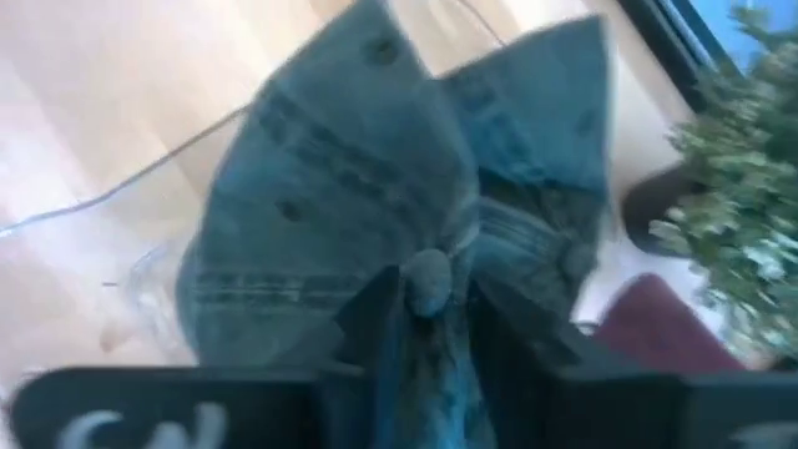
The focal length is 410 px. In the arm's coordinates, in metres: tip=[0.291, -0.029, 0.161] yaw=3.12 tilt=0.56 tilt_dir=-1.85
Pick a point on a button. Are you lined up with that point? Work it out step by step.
Button: pixel (427, 281)
Going straight down, the gripper lands at: (439, 293)
Error right in the picture ≈ -0.006 m
Error up in the picture ≈ 0.003 m
Picture right, in the arm's axes = (cos(yaw), sin(yaw)) = (cos(3.12), sin(3.12)) = (-1.000, 0.022)
Picture up, in the arm's axes = (-sin(yaw), cos(yaw)) = (-0.022, -1.000)
Move = error right * picture right + error up * picture up = -0.006 * (-1.000, 0.022) + 0.003 * (-0.022, -1.000) = (0.006, -0.003) m
New position = tip + move = (0.291, -0.029) + (0.006, -0.003) = (0.297, -0.032) m
Distance to move = sqrt(0.006^2 + (-0.003)^2) = 0.007 m
Lined up (within 0.02 m)? 0.007 < 0.02, so yes
